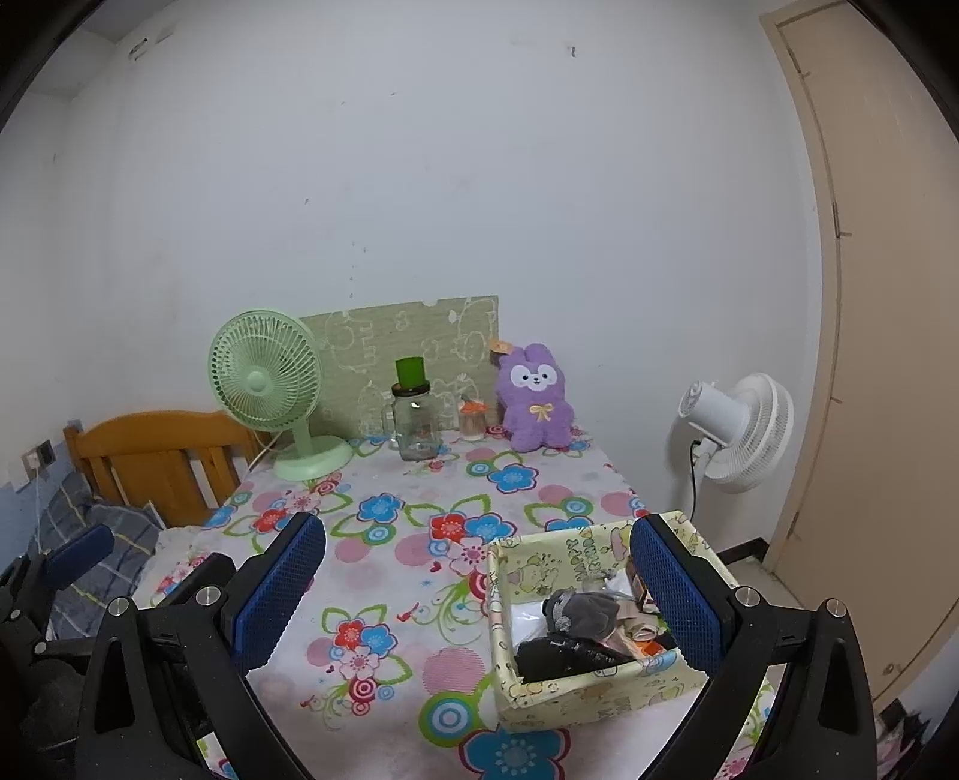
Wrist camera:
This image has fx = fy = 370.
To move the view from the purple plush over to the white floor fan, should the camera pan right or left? right
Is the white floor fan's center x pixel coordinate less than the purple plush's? no
